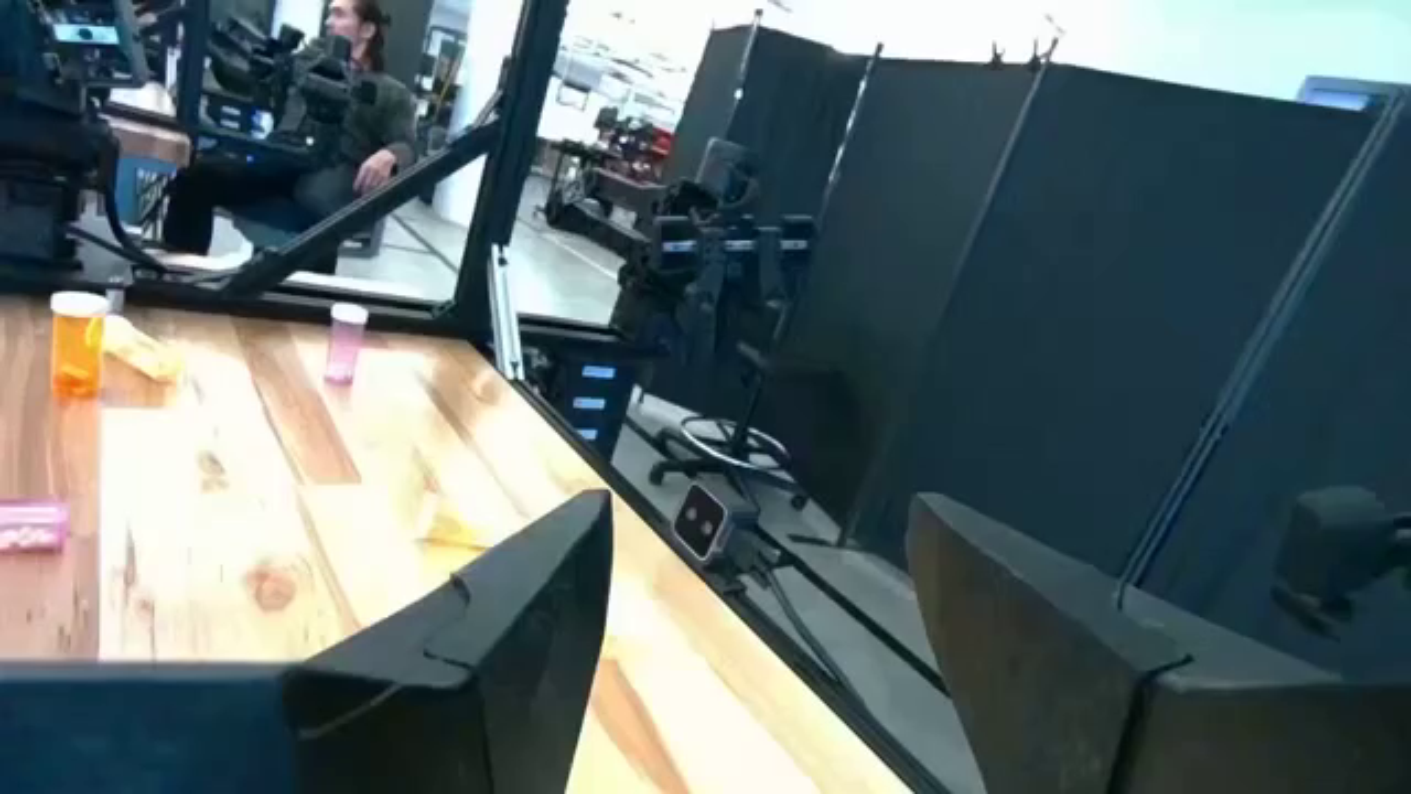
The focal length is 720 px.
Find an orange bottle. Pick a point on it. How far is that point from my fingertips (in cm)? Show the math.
Where the fingertips would meet: pixel (776, 527), depth ~ 11.0 cm
Orange bottle: pixel (80, 309), depth ~ 43.2 cm
Ahead = object depth - fingertip depth = 43.2 - 11.0 = 32.2 cm
Right of the fingertips ~ -39.5 cm
Down from the fingertips ~ -7.6 cm
Total distance = sqrt(ahead**2 + right**2 + down**2) = sqrt(32.2**2 + (-39.5)**2 + (-7.6)**2) = 51.5 cm
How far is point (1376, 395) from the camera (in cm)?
160.7
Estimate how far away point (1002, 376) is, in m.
2.233
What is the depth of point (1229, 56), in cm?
255.9
